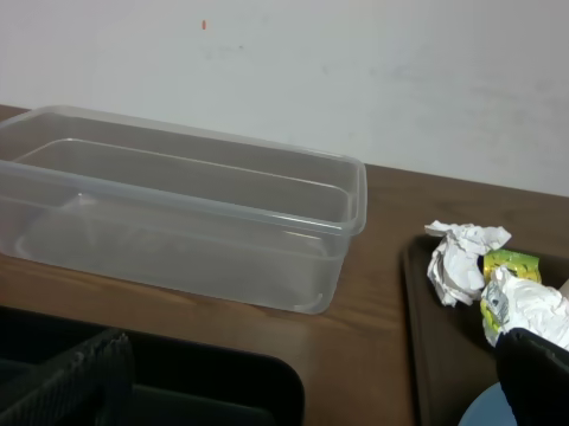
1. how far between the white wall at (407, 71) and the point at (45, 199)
46.1 cm
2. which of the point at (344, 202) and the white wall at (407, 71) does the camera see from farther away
The white wall at (407, 71)
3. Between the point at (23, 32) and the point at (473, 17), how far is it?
64.0 cm
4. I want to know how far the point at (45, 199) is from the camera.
30.0 cm
